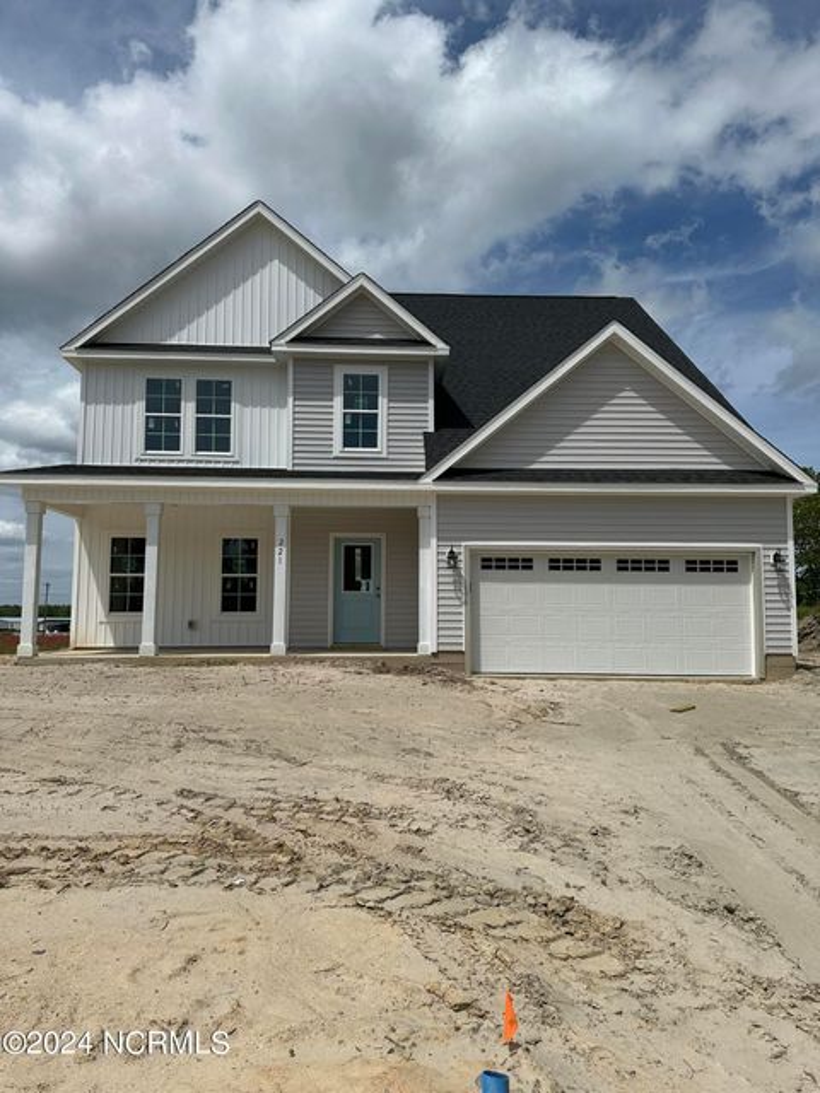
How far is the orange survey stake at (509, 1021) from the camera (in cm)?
317.6
